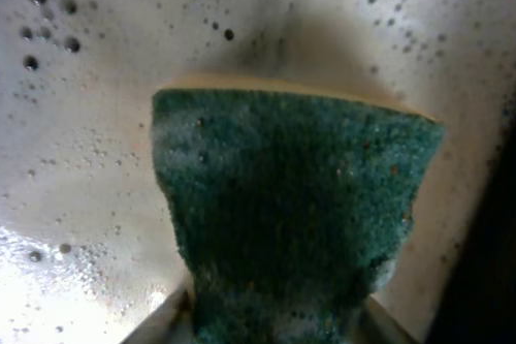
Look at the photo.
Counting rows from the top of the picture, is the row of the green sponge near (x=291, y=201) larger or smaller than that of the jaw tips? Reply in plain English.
The row number is smaller for the green sponge near (x=291, y=201).

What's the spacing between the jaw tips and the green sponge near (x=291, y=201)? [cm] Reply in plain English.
From the fingertips, the distance to the green sponge near (x=291, y=201) comes to 4.0 centimeters.

